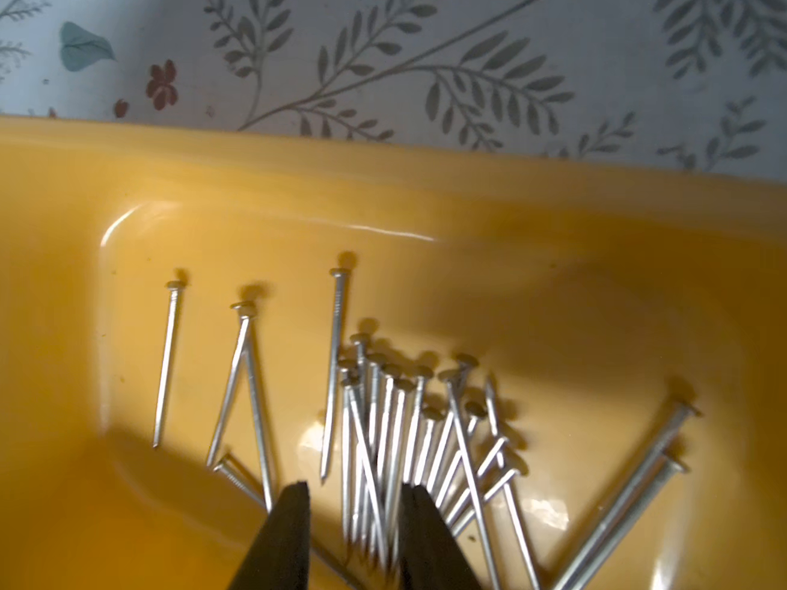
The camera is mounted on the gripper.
* **the nail at <172, 286> axial distance ahead of gripper (inches):** 3
* **hand lateral shift for the nail at <172, 286> (inches; use signs: + is right):** -3
* **fingertip-to-smooth mustard-yellow plastic tub at <621, 286> distance (inches):** 3
* **Vertical direction from the gripper's centerline to the nail at <172, 286> in wrist view:** up
